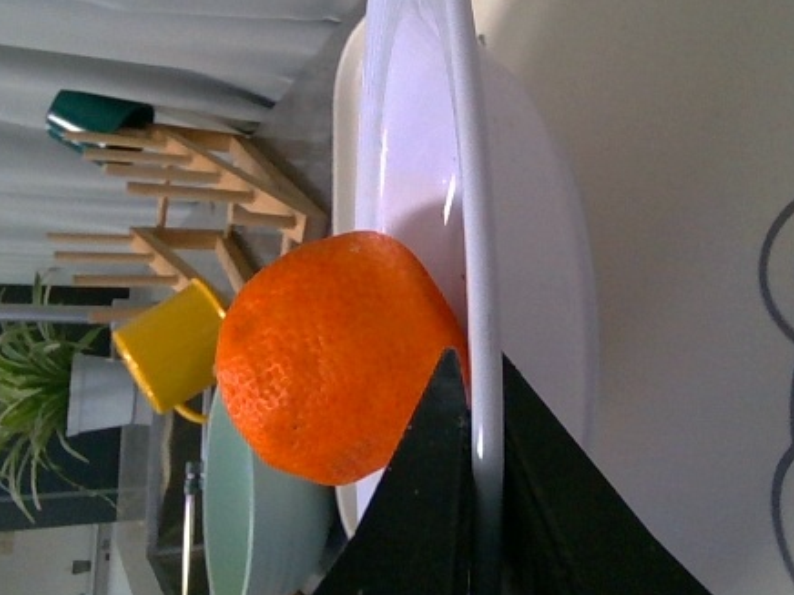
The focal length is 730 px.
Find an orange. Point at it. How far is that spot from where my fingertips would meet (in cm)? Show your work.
Where the fingertips would meet: at (449, 368), depth: about 10.0 cm
Orange: at (332, 341), depth: about 16.2 cm
Forward = object depth - fingertip depth = 16.2 - 10.0 = 6.2 cm
Right of the fingertips: about -2.1 cm
Down from the fingertips: about 0.8 cm
Straight-line distance = sqrt(forward^2 + right^2 + down^2) = sqrt(6.2^2 + (-2.1)^2 + 0.8^2) = 6.6 cm
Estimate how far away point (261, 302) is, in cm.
17.2
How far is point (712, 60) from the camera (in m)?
0.173
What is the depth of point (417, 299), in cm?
16.8
